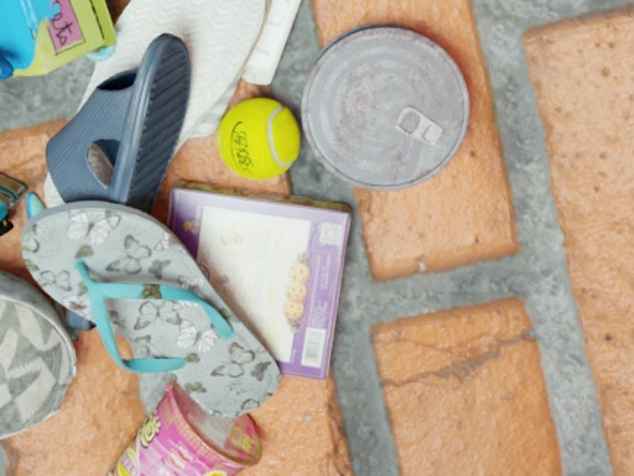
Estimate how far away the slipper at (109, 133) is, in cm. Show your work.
Opposite edges: (162, 33), (96, 199)
True span across the line of sight ~ 13.9 cm
Apparent span = sqrt((162 - 96)**2 + (199 - 33)**2) = 179 px
Focal length ~ 1340 px
Distance from the camera = focal length * true span / apparent span = 1340 * 13.9 / 179 = 104.1 cm
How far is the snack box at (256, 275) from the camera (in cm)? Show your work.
Opposite edges: (282, 198), (283, 374)
True span across the line of sight ~ 14.4 cm
Apparent span = sqrt((283 - 282)**2 + (374 - 198)**2) = 176 px
Distance from the camera = focal length * true span / apparent span = 1340 * 14.4 / 176 = 109.6 cm
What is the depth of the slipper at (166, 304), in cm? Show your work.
Opposite edges: (33, 194), (228, 417)
True span across the line of sight ~ 22.5 cm
Apparent span = sqrt((228 - 33)**2 + (417 - 194)**2) = 296 px
Distance from the camera = focal length * true span / apparent span = 1340 * 22.5 / 296 = 101.9 cm
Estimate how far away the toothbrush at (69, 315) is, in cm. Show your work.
Opposite edges: (25, 195), (76, 340)
True span across the line of sight ~ 13.0 cm
Apparent span = sqrt((76 - 25)**2 + (340 - 195)**2) = 154 px
Distance from the camera = focal length * true span / apparent span = 1340 * 13.0 / 154 = 113.1 cm
